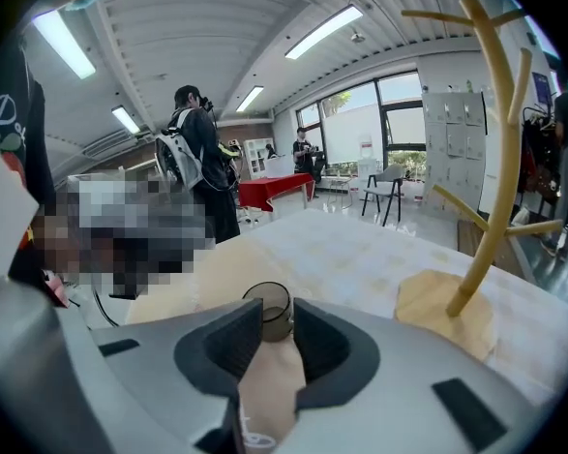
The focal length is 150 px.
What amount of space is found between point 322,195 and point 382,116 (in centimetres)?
226.1

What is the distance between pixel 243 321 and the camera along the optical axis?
7.6 centimetres

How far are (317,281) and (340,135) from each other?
13.597 ft

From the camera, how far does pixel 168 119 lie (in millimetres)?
2521

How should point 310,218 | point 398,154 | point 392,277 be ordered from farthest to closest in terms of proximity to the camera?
point 398,154, point 310,218, point 392,277

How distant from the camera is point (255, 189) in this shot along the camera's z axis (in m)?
1.52

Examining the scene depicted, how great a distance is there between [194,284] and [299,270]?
0.21m

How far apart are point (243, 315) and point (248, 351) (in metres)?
0.03

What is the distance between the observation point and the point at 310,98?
311.4 cm

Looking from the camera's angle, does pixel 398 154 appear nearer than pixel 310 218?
No

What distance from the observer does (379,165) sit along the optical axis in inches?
110.38

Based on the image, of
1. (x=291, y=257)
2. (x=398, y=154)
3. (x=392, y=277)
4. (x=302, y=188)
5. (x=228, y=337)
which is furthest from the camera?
(x=398, y=154)

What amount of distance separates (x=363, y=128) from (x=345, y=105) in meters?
0.74

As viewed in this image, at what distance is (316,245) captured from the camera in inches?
12.79

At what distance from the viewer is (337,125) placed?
320.7 centimetres

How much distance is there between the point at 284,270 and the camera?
0.27 m

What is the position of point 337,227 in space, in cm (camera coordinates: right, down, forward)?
(14.4, 0.2, 38.4)

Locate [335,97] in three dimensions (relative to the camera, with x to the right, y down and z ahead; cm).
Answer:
(130.7, -322.2, 284.8)

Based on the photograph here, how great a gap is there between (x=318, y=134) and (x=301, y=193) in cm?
308.1

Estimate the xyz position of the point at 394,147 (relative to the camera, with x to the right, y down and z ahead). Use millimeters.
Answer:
(2297, -1640, 2426)

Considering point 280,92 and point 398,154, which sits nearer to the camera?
point 398,154

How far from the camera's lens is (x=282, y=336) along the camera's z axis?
0.15 metres

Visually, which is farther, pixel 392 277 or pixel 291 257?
pixel 291 257
